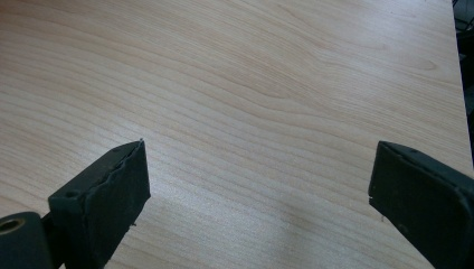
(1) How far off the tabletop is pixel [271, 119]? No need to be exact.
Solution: 0 cm.
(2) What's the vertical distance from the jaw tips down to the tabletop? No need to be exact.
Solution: 3 cm.
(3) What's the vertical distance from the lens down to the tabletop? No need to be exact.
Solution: 13 cm.
